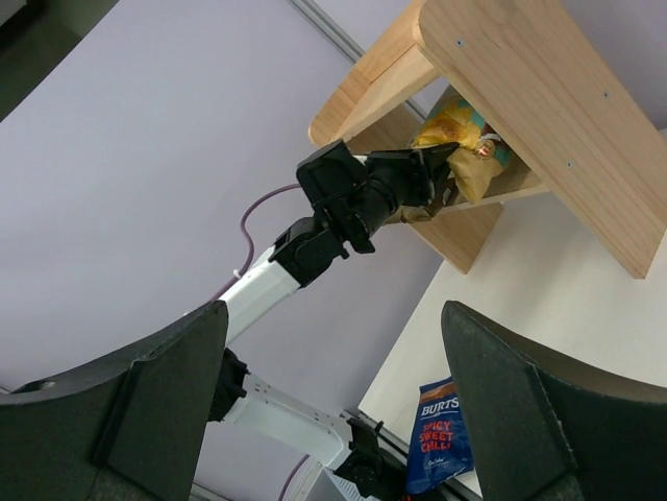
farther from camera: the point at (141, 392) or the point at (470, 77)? The point at (470, 77)
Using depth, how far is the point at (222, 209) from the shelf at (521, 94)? Roughly 631 mm
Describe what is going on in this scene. A black and white robot arm is reaching into a light wooden shelf unit, with its gripper at a yellow and brown packet. A blue snack bag lies lower down near the edge of a pale surface, and two dark gripper fingers frame the view. The wall behind is a plain pale grey-purple.
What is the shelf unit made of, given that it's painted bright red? It isn't red; it's light, bare-looking wood
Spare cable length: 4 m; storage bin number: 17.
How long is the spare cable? 4 m
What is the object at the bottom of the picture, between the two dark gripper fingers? A blue bag of Burts crisps
